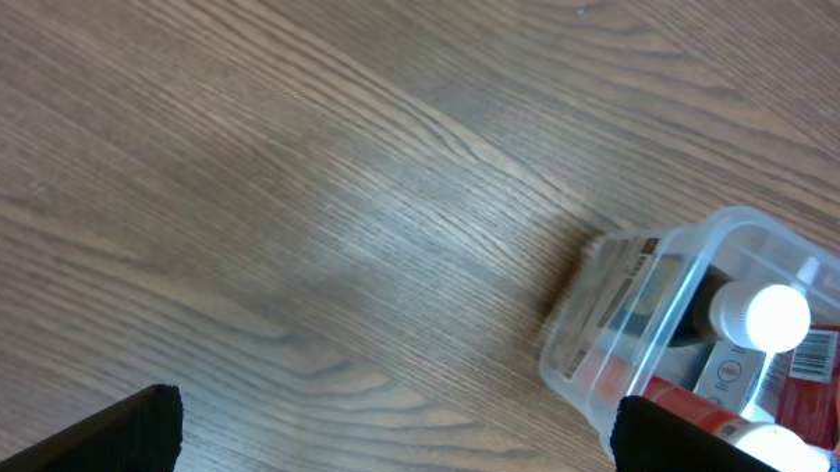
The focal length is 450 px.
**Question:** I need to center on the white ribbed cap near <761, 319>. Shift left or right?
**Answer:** Confirmed: right.

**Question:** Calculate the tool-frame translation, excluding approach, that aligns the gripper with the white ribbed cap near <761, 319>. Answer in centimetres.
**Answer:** It's 15.3 cm to the right and 3.5 cm down in the gripper's frame.

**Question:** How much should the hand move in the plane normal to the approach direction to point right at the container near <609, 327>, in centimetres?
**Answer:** In the gripper's own frame, pointing the fingers straight at the container near <609, 327> calls for a shift of 11.0 cm to the right and 6.4 cm down.

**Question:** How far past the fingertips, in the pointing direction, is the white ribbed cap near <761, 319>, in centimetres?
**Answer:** Estimated 8.5 cm.

